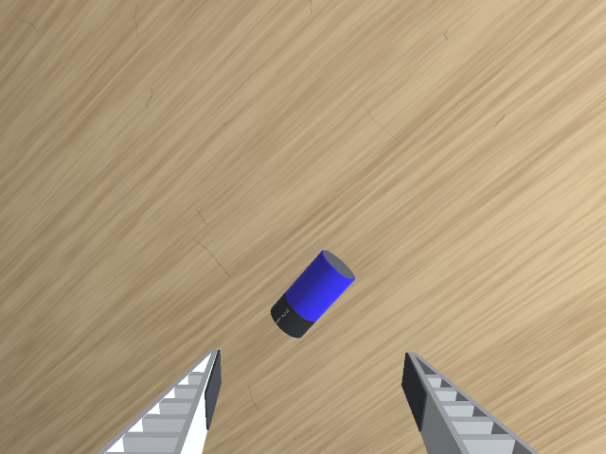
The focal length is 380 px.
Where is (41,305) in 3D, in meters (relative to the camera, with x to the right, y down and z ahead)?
(-0.173, 0.052, 0.252)

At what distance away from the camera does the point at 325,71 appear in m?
0.21

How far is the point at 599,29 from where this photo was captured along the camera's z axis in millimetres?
200

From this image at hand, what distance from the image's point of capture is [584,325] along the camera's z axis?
0.827ft

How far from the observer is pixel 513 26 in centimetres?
20.0

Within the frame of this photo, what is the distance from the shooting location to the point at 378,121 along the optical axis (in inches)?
8.46

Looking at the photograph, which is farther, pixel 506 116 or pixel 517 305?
pixel 517 305

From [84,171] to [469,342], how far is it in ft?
0.87

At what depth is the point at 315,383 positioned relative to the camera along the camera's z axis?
26.8 cm

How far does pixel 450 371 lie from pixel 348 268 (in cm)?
10.7

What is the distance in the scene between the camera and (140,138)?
0.22m

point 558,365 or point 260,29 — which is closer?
point 260,29

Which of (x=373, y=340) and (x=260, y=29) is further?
(x=373, y=340)

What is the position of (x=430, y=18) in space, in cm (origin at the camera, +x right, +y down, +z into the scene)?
(6.6, -10.9, 19.9)

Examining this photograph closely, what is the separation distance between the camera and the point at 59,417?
280mm

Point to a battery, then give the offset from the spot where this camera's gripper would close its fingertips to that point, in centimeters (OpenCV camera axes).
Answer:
(311,294), offset (0.1, -1.8, 6.5)

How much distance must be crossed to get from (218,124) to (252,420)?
209mm

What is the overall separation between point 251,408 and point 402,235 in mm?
164
